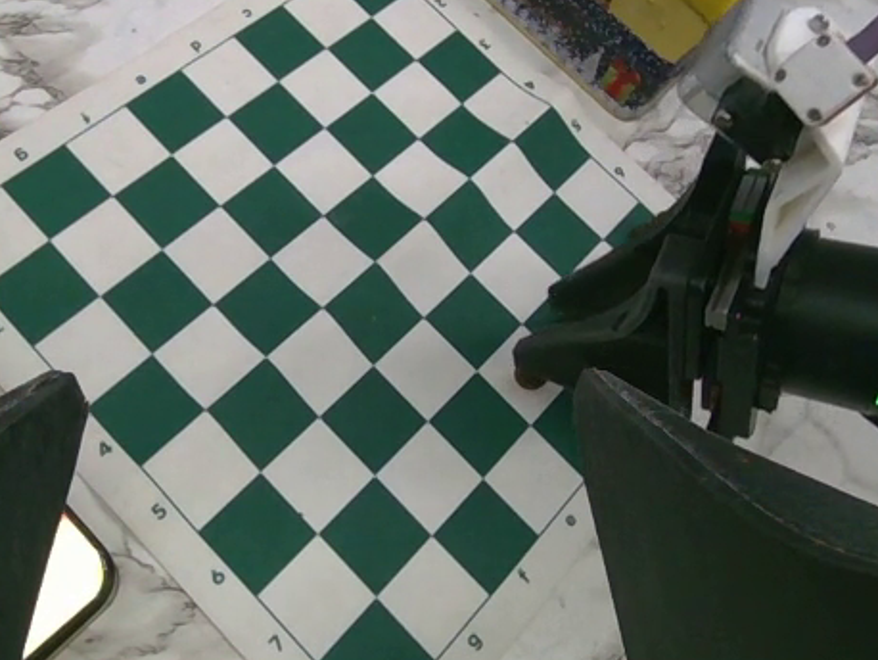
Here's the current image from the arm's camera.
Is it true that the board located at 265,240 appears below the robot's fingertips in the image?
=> No.
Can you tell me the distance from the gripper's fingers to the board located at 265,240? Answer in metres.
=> That's about 0.271 meters.
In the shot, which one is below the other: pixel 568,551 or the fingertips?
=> In the shot, pixel 568,551 is below the fingertips.
